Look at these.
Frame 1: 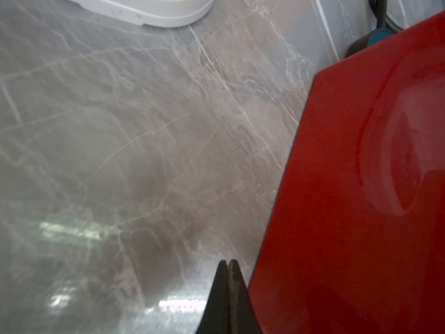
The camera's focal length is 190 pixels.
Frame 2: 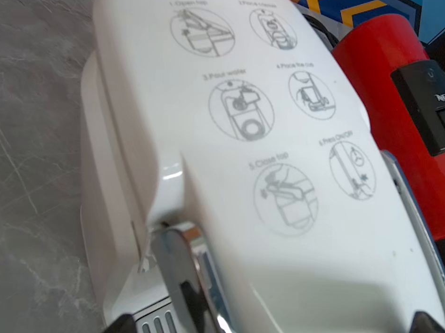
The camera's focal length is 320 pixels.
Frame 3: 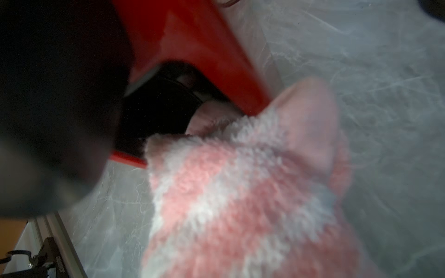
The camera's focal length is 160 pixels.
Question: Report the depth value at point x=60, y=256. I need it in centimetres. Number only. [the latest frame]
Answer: 28.9

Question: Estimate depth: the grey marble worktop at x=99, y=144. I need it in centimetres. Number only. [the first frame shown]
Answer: 10.0

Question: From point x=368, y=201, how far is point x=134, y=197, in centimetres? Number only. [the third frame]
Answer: 26.3

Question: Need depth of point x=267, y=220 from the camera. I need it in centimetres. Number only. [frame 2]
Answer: 9.7

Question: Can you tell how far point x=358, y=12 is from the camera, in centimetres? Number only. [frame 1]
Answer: 17.5

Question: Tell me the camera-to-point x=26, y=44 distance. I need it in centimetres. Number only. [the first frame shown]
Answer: 9.0

